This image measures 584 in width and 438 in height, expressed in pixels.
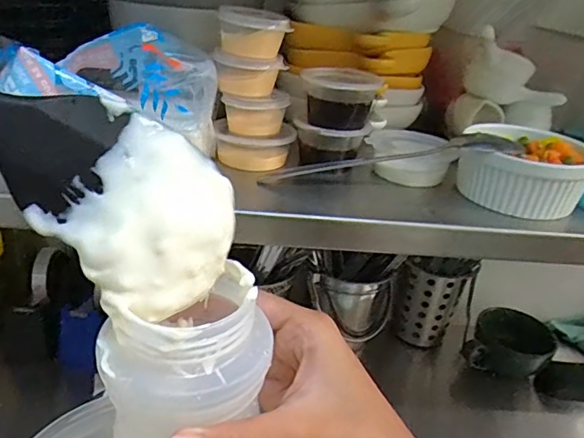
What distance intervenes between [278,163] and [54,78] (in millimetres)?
189

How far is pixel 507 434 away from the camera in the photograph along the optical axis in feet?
2.013

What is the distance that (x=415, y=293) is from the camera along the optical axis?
712 mm

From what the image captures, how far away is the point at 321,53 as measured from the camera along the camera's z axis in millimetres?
484

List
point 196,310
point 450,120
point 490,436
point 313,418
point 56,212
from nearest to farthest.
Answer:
point 56,212
point 313,418
point 196,310
point 450,120
point 490,436

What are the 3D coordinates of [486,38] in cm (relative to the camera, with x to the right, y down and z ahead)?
(17.6, -16.5, 47.2)

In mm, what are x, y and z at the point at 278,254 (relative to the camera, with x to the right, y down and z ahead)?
(-18, 45, 644)

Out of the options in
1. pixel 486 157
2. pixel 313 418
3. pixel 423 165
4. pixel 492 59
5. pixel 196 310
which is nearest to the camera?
pixel 313 418

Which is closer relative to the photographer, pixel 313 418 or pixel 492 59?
pixel 313 418

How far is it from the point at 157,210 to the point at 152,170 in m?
0.014

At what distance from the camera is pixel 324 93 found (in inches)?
15.87

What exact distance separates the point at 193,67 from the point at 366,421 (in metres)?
0.270

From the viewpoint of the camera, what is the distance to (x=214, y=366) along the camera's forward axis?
179 millimetres

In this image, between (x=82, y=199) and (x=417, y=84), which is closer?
(x=82, y=199)

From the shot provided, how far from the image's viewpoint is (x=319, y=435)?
0.643 ft

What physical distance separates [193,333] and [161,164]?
2.36 inches

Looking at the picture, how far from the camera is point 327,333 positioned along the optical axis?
0.733ft

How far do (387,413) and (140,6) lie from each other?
409 millimetres

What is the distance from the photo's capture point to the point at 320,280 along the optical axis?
0.661m

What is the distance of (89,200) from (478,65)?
0.435 meters

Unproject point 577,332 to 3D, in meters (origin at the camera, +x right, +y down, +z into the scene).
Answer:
(0.436, 0.174, 0.809)

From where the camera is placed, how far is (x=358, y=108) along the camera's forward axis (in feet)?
1.335

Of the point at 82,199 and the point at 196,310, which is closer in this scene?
the point at 82,199
